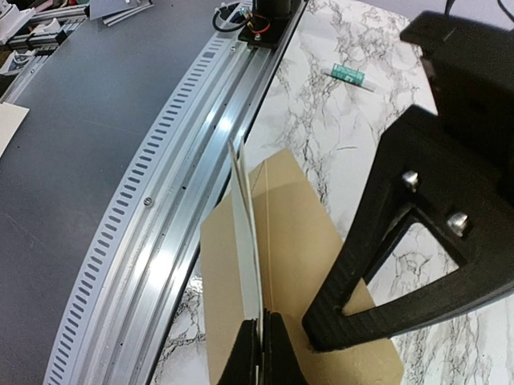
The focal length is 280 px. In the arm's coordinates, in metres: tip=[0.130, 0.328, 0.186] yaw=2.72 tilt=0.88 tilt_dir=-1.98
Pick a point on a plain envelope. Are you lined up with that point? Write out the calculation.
Plain envelope: pixel (299, 241)
Spot straight below the gripper: (253, 317)
Error right in the image ≈ 0.019 m
Error up in the image ≈ 0.037 m
Image right, in the arm's axes = (cos(yaw), sin(yaw)) = (cos(2.72), sin(2.72)) = (-0.912, 0.409)
Image up, in the arm's axes = (-sin(yaw), cos(yaw)) = (-0.409, -0.912)
Move = error right × image right + error up × image up = 0.019 × (-0.912, 0.409) + 0.037 × (-0.409, -0.912) = (-0.032, -0.026) m
New position = tip + move = (0.130, 0.328) + (-0.032, -0.026) = (0.098, 0.302) m
Length of the move = √((-0.032)² + (-0.026)²) = 0.041 m
Lined up (within 0.02 m)? 0.041 ≥ 0.02, so no
